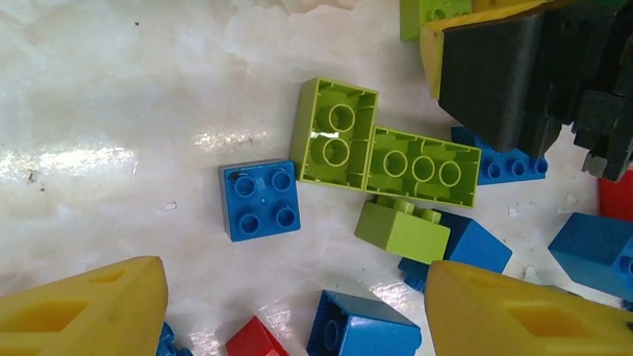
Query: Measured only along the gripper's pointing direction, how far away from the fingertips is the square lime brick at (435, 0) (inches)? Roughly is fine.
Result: 6
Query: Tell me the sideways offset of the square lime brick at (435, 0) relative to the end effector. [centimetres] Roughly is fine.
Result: right by 7
